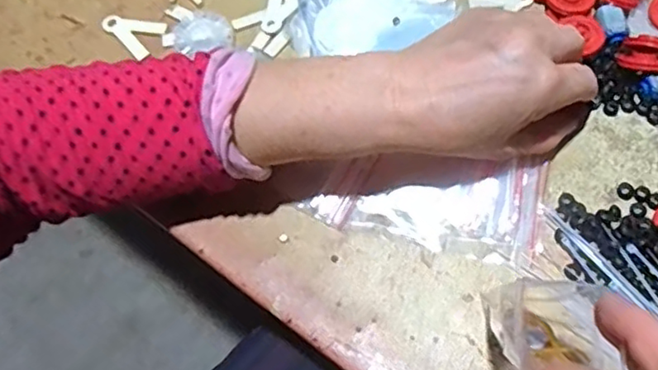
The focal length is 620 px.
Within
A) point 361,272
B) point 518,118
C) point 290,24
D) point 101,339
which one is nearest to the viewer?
point 518,118

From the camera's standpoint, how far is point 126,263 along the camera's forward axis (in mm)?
1162

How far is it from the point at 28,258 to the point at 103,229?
144 millimetres

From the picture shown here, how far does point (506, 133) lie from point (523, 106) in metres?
0.02

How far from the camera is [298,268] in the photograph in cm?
37.0

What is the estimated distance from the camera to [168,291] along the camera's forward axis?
1.10 m

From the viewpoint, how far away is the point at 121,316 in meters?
1.11

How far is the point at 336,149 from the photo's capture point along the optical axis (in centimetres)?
33.0

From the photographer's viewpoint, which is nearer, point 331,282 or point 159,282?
point 331,282

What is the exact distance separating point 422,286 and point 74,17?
1.002ft

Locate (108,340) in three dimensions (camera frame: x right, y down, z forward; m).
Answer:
(-0.361, 0.259, 1.091)

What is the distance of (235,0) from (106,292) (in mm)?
834

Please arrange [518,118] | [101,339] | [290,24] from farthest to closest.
[101,339] > [290,24] > [518,118]

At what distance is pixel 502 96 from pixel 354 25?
14.9 centimetres

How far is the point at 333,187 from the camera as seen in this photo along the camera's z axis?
38.2 cm

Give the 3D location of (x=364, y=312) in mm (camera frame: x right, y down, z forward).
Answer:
(21, 73, 353)

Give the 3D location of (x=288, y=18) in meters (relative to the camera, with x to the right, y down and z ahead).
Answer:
(-0.027, -0.115, 0.433)

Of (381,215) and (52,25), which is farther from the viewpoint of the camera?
(52,25)

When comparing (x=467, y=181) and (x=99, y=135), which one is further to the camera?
(x=467, y=181)

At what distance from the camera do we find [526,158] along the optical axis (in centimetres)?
37.1

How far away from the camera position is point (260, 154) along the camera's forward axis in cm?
33.2

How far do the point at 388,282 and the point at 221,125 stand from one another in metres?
0.13

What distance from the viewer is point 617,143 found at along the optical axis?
1.227 ft
